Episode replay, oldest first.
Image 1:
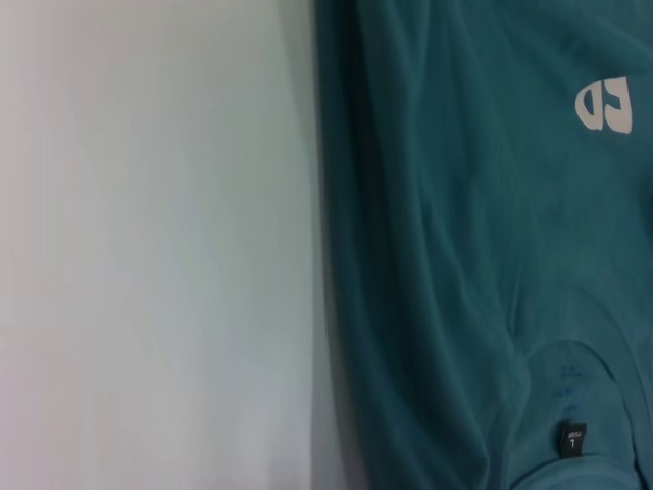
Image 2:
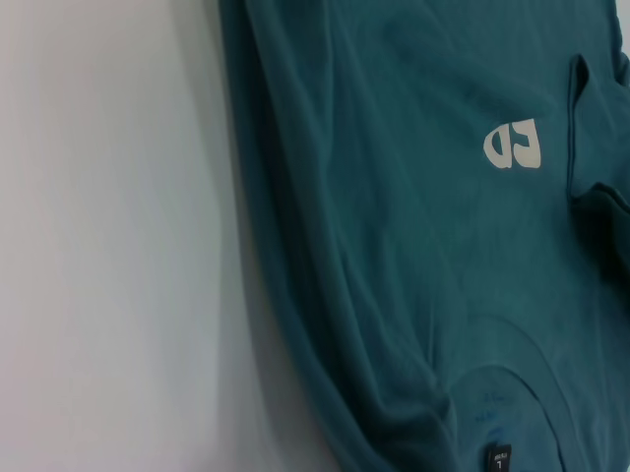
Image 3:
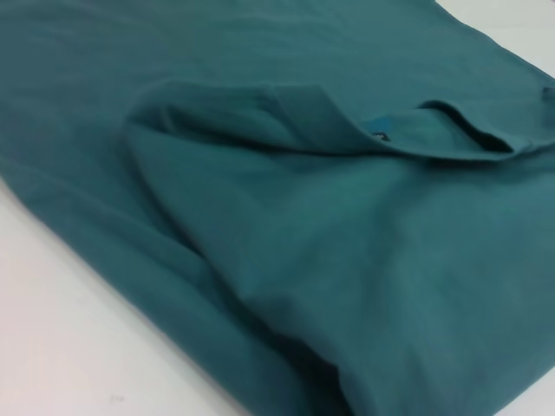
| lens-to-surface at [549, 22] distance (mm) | 721 |
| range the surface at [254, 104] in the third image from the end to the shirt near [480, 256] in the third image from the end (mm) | 103 |
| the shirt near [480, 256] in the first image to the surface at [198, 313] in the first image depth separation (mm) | 72 |
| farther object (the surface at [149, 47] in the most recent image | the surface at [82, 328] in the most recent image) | surface at [149, 47] in the most recent image |
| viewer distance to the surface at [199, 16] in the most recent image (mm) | 468 |
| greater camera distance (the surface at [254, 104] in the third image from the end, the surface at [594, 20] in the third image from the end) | surface at [594, 20] in the third image from the end |
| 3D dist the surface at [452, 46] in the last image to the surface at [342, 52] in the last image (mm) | 148 |
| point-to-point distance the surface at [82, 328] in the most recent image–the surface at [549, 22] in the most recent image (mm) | 741 |
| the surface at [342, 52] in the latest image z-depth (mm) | 483 |
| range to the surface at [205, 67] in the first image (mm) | 162 |
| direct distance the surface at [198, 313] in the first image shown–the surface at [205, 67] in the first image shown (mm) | 64 |
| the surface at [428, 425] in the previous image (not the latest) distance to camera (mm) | 235 |
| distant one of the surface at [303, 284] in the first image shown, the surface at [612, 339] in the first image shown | surface at [612, 339] in the first image shown |
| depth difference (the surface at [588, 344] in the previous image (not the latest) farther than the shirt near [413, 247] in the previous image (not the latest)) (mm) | 118 |
